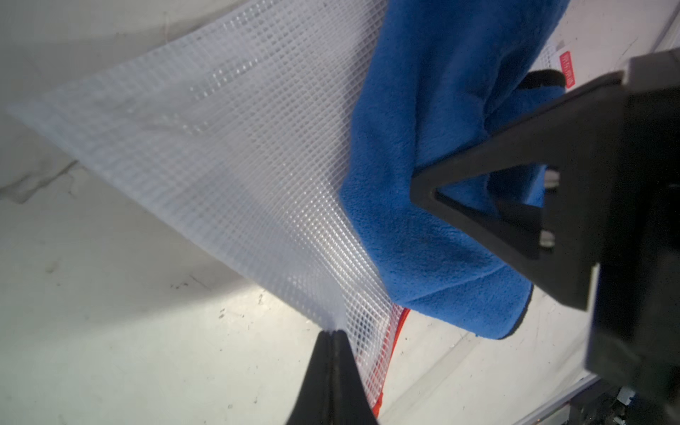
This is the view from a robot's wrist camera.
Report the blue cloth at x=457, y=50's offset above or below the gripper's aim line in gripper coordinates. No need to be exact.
10 cm up
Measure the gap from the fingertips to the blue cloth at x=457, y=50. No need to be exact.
12 cm
